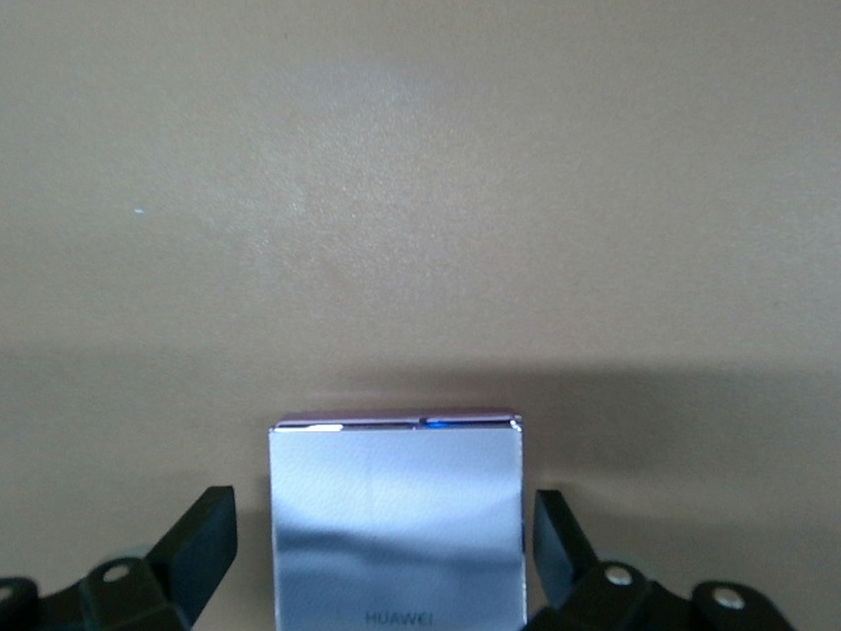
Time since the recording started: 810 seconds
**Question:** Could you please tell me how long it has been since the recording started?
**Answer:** 810 seconds

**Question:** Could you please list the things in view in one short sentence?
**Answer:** There is a silvery HUAWEI device, two black gripper fingers and a plain beige surface.

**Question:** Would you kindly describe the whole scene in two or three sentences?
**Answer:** A shiny, silvery-blue device marked HUAWEI sits between two black gripper fingers at the bottom of the view. Behind it is a plain beige surface with a soft patch of glare and some shadows. Nothing else stands out on the surface apart from a tiny pale speck.

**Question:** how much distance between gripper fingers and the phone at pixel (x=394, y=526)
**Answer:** ~1cm

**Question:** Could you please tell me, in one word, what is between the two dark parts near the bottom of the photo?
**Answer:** Phone

